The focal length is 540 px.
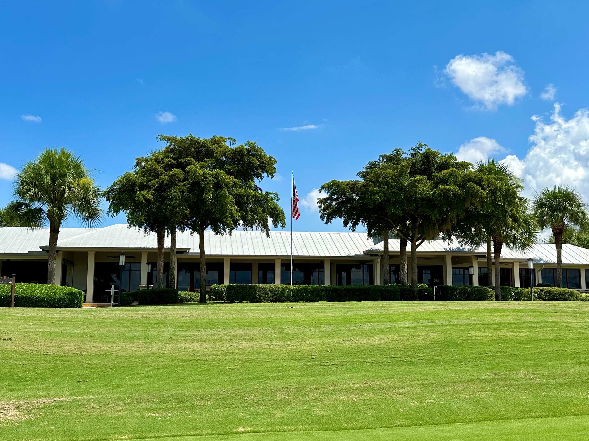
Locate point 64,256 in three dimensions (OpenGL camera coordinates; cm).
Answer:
(-1327, -211, -3095)

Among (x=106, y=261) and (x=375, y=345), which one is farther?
(x=106, y=261)

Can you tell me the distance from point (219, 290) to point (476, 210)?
1238 centimetres

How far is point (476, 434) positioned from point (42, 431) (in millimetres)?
6057

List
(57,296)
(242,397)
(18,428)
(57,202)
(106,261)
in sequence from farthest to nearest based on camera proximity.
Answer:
1. (106,261)
2. (57,202)
3. (57,296)
4. (242,397)
5. (18,428)

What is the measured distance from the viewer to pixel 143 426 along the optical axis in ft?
26.0

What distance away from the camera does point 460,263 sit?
3676cm

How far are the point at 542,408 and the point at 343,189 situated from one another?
18006 millimetres

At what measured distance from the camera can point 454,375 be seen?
34.6 feet

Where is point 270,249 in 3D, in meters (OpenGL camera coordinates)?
(-1.42, -1.71, -31.92)

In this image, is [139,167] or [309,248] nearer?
[139,167]

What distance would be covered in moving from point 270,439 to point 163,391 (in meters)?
3.32

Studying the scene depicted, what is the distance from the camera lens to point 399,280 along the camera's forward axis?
34695 mm

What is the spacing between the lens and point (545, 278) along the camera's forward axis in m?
38.8

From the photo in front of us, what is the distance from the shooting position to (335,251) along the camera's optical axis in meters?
32.8

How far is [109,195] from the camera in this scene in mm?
23157

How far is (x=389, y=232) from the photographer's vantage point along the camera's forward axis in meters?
32.1

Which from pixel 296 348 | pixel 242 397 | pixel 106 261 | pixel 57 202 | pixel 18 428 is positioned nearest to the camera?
pixel 18 428

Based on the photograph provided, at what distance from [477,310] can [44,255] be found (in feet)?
75.5

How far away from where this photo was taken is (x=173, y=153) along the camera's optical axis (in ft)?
78.0

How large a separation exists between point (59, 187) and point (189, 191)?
229 inches

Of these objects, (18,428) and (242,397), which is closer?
(18,428)

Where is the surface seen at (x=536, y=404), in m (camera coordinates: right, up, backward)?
(3.99, -3.04, -8.86)
